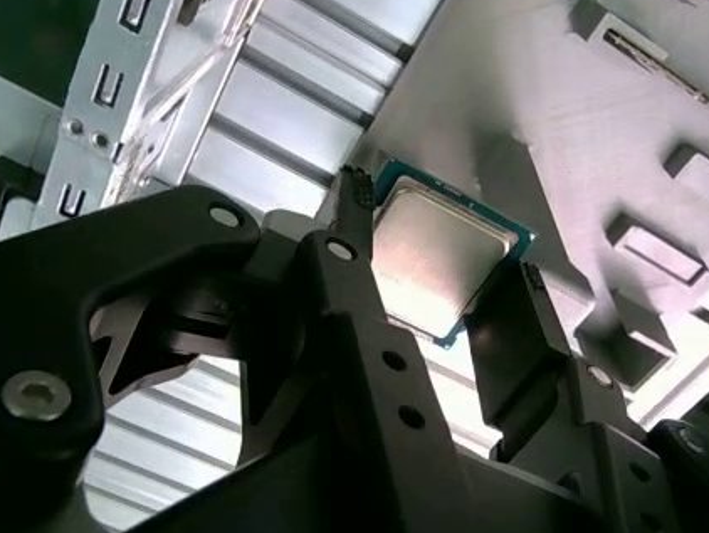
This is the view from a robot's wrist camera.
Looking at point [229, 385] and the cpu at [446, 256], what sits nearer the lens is the cpu at [446, 256].
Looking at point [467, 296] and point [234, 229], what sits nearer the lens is point [234, 229].
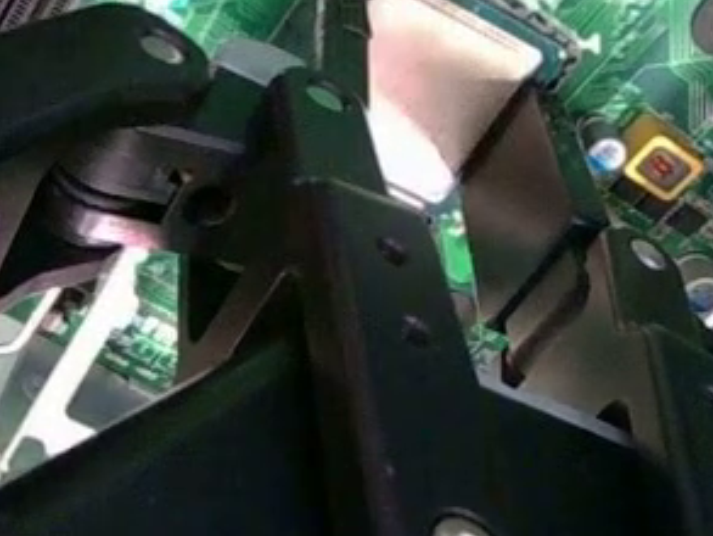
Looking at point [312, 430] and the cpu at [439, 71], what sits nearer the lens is point [312, 430].
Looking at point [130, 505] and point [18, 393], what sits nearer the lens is point [130, 505].
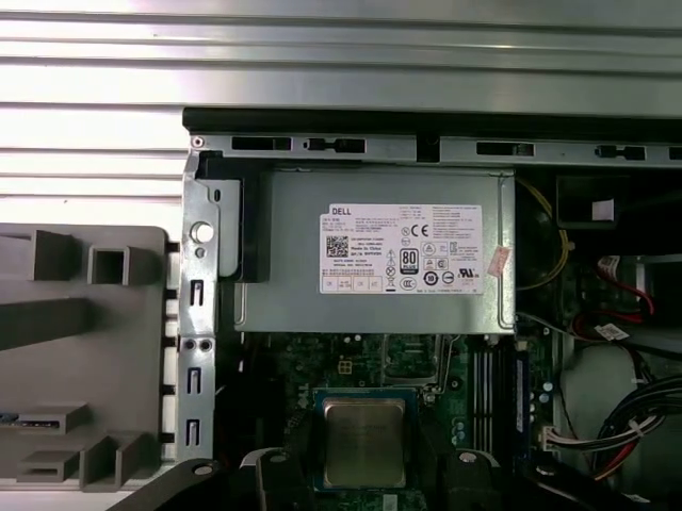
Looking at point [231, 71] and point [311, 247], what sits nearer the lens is point [311, 247].
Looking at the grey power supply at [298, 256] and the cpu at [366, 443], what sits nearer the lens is the cpu.
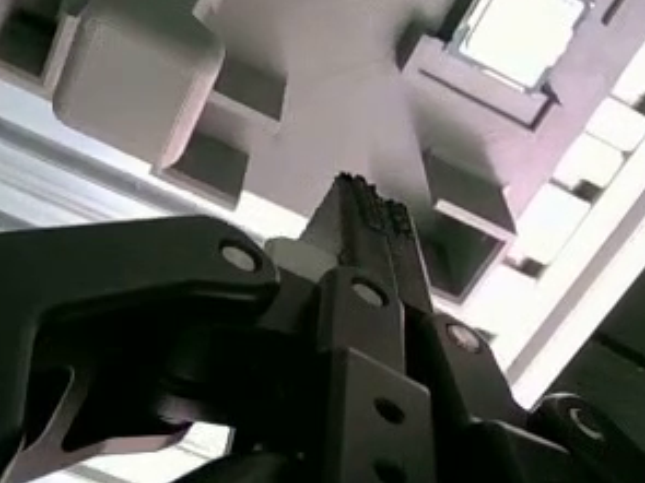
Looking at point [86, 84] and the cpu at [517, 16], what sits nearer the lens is point [86, 84].
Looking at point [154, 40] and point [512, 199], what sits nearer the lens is point [154, 40].
